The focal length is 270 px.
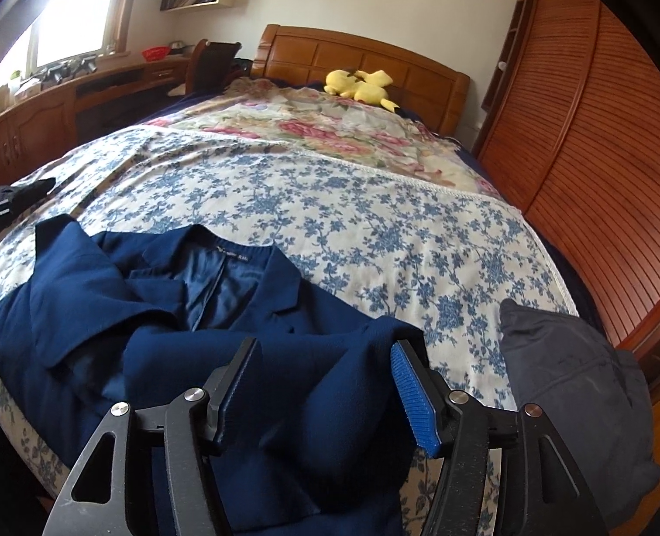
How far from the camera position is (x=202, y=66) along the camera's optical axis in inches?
37.41

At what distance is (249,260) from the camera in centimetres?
33.7

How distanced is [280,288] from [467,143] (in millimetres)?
1957

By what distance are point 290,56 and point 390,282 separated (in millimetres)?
1806

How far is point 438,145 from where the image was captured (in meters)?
1.212

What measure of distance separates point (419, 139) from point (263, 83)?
0.962m

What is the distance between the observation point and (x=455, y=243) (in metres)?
0.499

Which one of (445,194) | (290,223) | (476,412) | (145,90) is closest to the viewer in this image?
(476,412)

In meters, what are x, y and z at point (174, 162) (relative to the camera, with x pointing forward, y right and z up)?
(0.503, -0.352, 0.243)

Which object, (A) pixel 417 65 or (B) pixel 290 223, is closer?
(B) pixel 290 223

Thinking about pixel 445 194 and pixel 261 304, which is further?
pixel 445 194

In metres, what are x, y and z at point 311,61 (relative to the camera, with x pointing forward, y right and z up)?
(1.394, -0.113, 1.372)

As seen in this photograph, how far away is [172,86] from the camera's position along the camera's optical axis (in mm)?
1257

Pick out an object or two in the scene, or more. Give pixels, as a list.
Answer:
- grey garment [573, 390]
- slatted wardrobe doors [595, 137]
- wooden desk [71, 98]

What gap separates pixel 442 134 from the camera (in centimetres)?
154.6

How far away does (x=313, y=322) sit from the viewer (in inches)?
11.02

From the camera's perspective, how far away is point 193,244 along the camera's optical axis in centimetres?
32.7

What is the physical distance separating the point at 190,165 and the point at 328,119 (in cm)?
83.4
